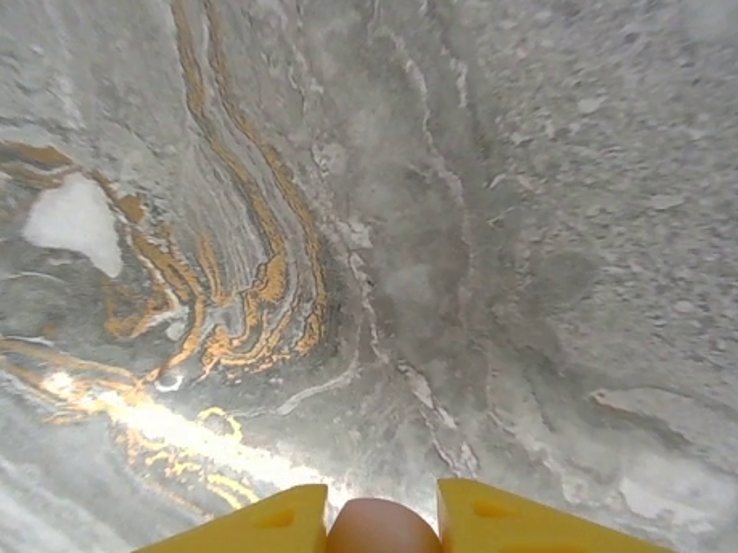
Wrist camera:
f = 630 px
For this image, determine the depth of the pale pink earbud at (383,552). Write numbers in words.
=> Eight centimetres.
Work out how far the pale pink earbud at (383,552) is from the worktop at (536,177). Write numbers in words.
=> Seven centimetres.
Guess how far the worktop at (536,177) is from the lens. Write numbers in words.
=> Twelve centimetres.
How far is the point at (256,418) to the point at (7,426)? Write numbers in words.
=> Six centimetres.
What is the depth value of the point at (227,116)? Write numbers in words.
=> Twelve centimetres.
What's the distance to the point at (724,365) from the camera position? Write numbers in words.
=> Twelve centimetres.
